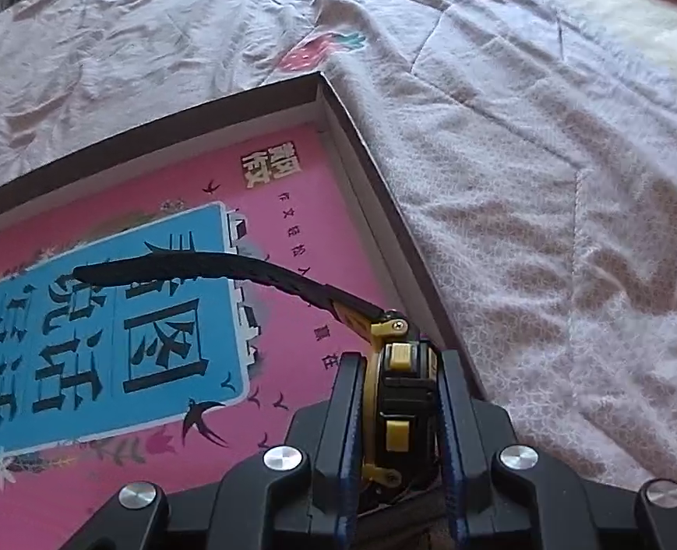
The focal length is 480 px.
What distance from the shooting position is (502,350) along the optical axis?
0.158m

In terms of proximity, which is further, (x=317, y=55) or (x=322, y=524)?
(x=317, y=55)

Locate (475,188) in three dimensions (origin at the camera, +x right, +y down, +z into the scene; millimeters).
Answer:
(64, -40, 217)

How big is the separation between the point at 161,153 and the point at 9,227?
12.1 centimetres

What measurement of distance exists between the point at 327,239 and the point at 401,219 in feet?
0.161

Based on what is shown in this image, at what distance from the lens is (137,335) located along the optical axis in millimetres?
191

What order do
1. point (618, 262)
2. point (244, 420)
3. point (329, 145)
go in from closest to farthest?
point (244, 420)
point (618, 262)
point (329, 145)

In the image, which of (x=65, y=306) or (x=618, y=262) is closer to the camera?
(x=618, y=262)

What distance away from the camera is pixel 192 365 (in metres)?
0.177

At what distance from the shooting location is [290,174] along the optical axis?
241mm

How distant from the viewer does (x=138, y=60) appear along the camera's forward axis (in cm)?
40.3

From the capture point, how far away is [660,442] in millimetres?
120

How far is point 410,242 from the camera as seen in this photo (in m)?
0.160

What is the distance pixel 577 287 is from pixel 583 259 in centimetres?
1.5

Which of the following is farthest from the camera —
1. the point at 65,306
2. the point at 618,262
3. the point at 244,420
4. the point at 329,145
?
the point at 329,145

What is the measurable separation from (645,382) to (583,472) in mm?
48

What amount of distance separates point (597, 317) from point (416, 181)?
106mm

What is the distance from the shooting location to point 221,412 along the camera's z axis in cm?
16.2

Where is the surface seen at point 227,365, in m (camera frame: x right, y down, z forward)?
(-0.042, 0.034, 0.175)

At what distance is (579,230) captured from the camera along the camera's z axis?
0.643 feet

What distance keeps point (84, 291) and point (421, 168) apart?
0.181m

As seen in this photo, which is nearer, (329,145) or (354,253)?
(354,253)

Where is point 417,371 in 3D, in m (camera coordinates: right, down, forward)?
(0.017, 0.022, 0.106)
